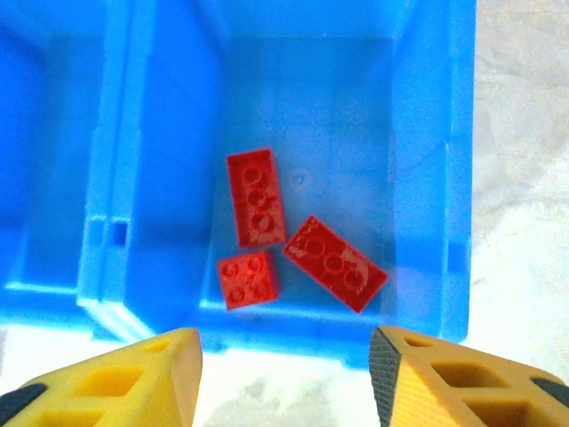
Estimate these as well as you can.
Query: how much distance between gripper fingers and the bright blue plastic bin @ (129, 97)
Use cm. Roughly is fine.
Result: 13cm.
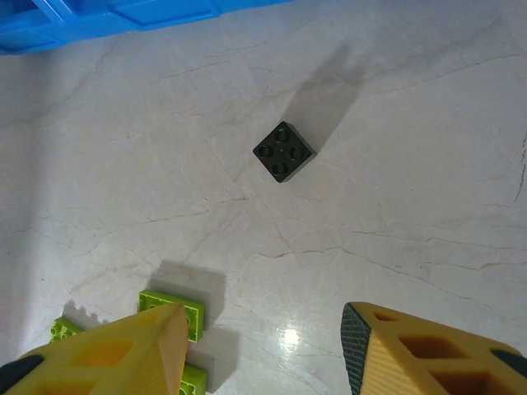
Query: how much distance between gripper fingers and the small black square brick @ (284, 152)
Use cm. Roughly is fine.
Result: 15cm.
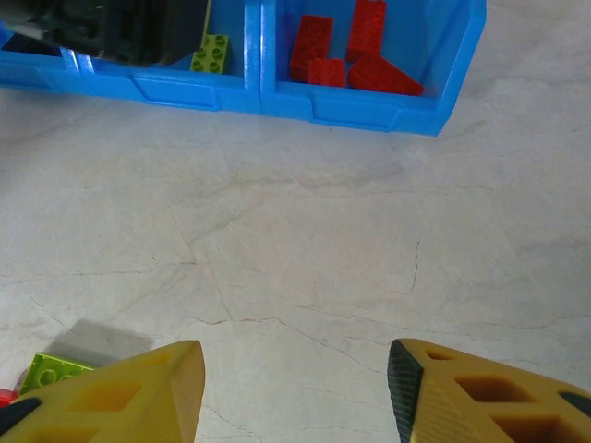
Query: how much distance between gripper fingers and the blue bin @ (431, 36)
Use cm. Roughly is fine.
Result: 34cm.
